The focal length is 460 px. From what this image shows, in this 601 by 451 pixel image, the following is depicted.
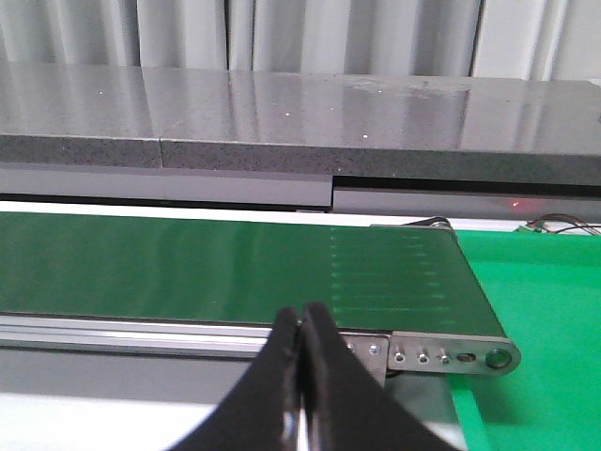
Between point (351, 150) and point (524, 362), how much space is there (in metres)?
0.31

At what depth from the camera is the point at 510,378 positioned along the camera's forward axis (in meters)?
0.35

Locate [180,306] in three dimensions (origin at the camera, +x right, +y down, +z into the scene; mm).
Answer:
(-80, 63, 319)

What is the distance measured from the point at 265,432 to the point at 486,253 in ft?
1.60

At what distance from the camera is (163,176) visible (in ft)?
2.02

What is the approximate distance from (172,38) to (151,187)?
0.72 meters

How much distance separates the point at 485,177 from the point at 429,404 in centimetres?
33.7

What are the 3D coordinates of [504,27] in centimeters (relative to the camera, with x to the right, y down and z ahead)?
(48.7, -43.9, 109.7)

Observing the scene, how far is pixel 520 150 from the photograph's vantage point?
0.57m

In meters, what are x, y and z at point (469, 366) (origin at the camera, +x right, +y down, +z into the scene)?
(0.110, 0.097, 0.298)

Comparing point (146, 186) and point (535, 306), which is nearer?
point (535, 306)

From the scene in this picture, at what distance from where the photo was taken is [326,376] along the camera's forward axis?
80 millimetres

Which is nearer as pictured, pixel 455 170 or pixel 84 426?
pixel 84 426

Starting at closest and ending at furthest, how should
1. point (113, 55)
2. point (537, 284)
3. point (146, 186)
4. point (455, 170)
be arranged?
point (537, 284) < point (455, 170) < point (146, 186) < point (113, 55)

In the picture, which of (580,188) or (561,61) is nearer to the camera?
(580,188)

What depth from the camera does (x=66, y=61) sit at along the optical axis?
120.8cm

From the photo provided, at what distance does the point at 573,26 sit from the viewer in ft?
3.55

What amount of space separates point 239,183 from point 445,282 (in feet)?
1.11

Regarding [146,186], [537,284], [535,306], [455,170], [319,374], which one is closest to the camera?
[319,374]

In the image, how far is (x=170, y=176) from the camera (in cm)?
61.6

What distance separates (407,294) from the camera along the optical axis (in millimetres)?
337

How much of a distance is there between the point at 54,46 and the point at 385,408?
1.42 metres

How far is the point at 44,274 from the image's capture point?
351 millimetres
